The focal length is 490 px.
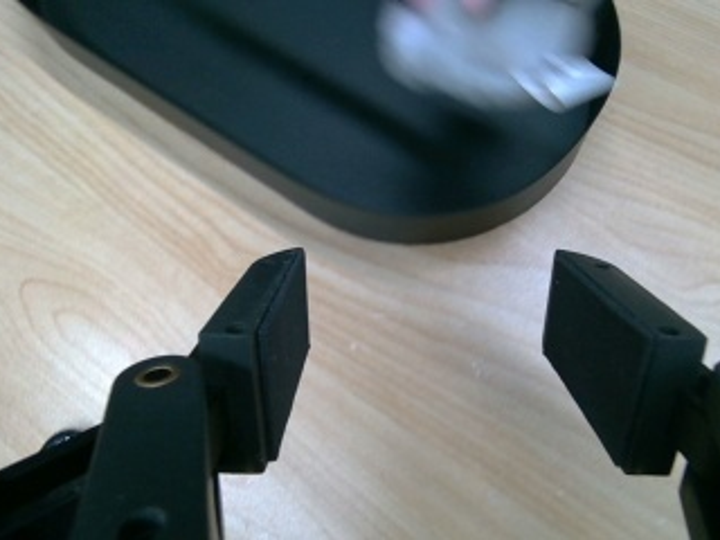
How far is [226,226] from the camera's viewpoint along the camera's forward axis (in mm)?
206

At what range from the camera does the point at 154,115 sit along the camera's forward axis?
0.228m

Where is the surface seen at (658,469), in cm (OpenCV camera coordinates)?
(4.8, 3.2, 7.6)

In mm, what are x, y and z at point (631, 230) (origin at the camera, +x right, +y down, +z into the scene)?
(106, -15, 185)

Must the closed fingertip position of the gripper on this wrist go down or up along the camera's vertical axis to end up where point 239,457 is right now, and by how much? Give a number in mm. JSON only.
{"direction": "down", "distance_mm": 23}

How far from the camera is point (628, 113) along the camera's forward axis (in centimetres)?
20.0

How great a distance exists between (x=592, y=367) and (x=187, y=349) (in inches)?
5.97

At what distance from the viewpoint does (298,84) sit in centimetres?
22.2

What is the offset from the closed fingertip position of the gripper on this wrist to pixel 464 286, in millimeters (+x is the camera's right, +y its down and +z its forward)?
(25, 0, 75)

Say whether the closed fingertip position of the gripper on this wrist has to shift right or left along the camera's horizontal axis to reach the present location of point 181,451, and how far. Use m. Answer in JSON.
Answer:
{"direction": "left", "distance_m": 0.036}

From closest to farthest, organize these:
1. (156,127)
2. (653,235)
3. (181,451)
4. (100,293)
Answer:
1. (181,451)
2. (653,235)
3. (100,293)
4. (156,127)

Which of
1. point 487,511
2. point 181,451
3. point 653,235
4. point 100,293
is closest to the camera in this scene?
point 181,451

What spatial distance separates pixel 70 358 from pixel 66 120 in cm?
11.2

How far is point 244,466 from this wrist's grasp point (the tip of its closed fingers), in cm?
5.3

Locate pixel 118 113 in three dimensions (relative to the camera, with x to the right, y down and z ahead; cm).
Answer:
(-11.1, -7.2, 23.0)

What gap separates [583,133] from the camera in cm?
18.6

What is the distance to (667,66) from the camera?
0.672 ft

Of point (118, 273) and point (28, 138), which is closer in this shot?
point (118, 273)

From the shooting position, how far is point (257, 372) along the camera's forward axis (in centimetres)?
7.5

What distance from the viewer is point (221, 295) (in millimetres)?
197

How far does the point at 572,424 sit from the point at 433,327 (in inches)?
2.34

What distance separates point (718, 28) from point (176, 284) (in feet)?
0.854

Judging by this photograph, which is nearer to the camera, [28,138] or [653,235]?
[653,235]

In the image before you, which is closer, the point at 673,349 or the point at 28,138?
the point at 673,349

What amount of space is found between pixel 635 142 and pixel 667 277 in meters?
0.059

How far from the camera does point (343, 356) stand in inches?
7.25

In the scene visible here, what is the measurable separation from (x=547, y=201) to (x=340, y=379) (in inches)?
4.23
